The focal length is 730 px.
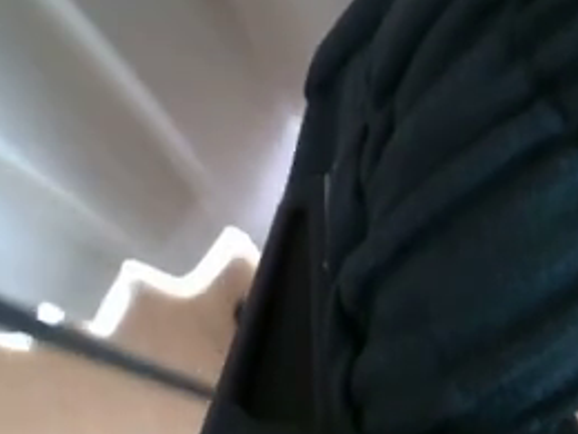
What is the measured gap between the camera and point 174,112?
819 mm

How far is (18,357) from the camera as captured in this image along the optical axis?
4.448 feet

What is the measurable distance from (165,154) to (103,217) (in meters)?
0.165

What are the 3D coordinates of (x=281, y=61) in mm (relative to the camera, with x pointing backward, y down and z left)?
(-793, -169, 7)

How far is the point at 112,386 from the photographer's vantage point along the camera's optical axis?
1273 mm

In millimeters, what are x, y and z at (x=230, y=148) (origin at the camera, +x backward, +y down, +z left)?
(-923, -86, 73)

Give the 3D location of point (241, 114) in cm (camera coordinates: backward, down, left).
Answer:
(-85.7, -11.9, 5.5)

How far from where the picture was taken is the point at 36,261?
1070mm

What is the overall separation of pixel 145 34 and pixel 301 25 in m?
0.160

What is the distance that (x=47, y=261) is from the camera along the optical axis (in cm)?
108.2

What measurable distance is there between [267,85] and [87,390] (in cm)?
73.2

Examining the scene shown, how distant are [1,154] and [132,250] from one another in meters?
0.349

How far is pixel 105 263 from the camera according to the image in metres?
1.145

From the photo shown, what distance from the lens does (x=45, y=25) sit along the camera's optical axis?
2.175 ft

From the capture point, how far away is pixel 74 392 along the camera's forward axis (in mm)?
1292

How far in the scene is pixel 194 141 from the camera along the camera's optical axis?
2.907 ft

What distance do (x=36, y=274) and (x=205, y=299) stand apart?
0.294m

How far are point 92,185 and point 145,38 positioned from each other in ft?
0.894
